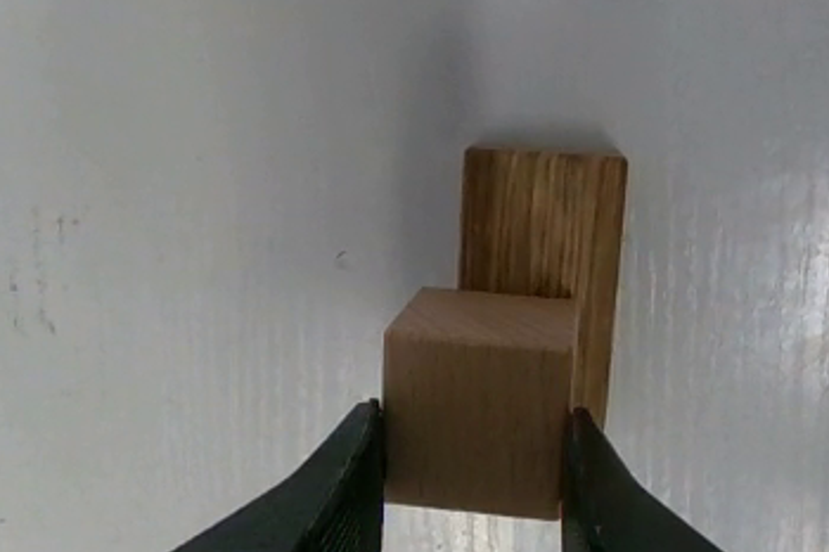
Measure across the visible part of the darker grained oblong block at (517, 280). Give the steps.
Real size: about 3.1 cm
Edge pixels: (459, 277), (618, 286)
Size in the image = sqrt((618 - 459)^2 + (286 - 277)^2) = 159 px
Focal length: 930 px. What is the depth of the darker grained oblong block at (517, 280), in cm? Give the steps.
Distance = focal length * real size / size in the image = 930 * 3.1 / 159 = 18.1 cm
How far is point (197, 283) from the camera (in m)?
0.192
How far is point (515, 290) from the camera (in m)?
0.173
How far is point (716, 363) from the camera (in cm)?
18.8
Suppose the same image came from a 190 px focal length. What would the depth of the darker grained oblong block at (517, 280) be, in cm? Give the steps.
Distance = focal length * real size / size in the image = 190 * 3.1 / 159 = 3.7 cm
